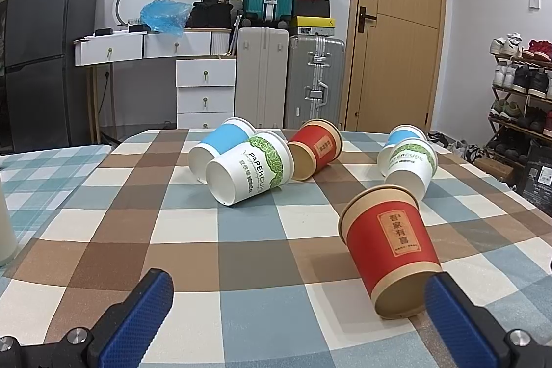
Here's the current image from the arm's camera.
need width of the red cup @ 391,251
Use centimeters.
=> ~5.7 cm
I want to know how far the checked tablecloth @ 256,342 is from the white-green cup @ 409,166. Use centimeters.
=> ~26.5 cm
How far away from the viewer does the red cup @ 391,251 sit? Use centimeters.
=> ~19.2 cm
